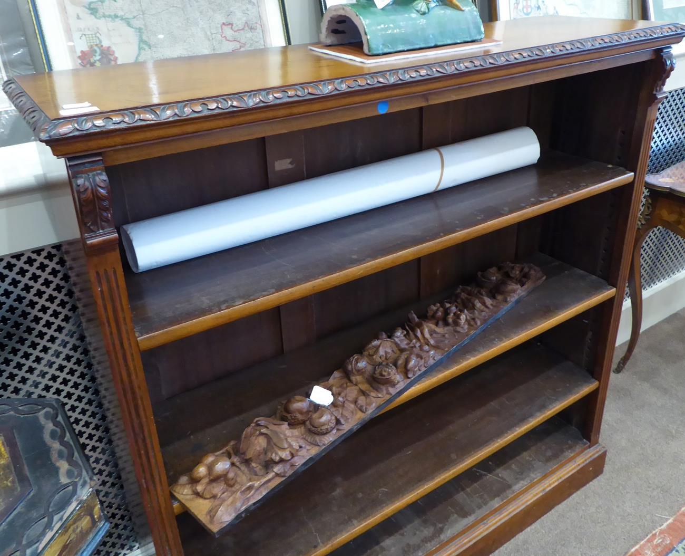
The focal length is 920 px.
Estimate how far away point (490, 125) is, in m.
2.259
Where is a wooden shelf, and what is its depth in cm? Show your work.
Pixel: (349, 249)
Opposite edges: (133, 314), (629, 173)
Span in the image = sqrt((629 - 133)^2 + (314 - 173)^2) = 516 px
True span: about 102.4 cm
Distance = focal length * true span / span in the image = 920 * 102.4 / 516 = 182.6 cm
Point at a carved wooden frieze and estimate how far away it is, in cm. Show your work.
Pixel: (349, 400)
Opposite edges: (191, 509), (533, 265)
Span in the image = sqrt((533 - 191)^2 + (509 - 265)^2) = 420 px
True span: about 87.6 cm
Distance = focal length * true span / span in the image = 920 * 87.6 / 420 = 191.9 cm
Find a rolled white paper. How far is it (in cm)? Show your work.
Pixel: (323, 199)
Opposite edges: (125, 247), (539, 144)
Span in the image = sqrt((539 - 125)^2 + (247 - 144)^2) = 427 px
True span: about 86.5 cm
Distance = focal length * true span / span in the image = 920 * 86.5 / 427 = 186.4 cm
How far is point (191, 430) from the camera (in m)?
1.912
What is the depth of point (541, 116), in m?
2.339
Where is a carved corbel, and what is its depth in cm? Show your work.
Pixel: (91, 201)
Opposite edges: (84, 156), (100, 248)
Span in the image = sqrt((100 - 84)^2 + (248 - 156)^2) = 93 px
True span: about 14.9 cm
Distance = focal length * true span / span in the image = 920 * 14.9 / 93 = 147.4 cm
